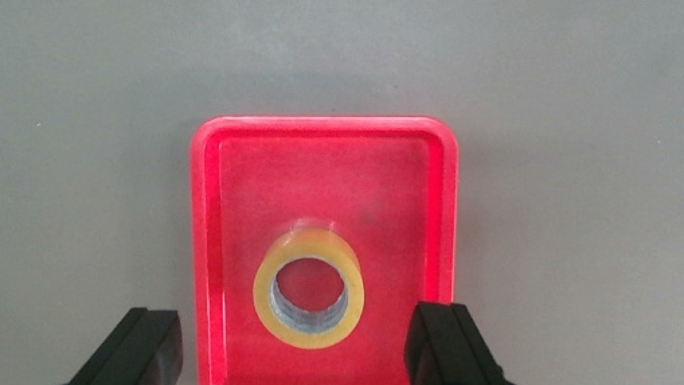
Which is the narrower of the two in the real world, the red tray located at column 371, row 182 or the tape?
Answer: the tape
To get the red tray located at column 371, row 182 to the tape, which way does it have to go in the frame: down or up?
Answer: down
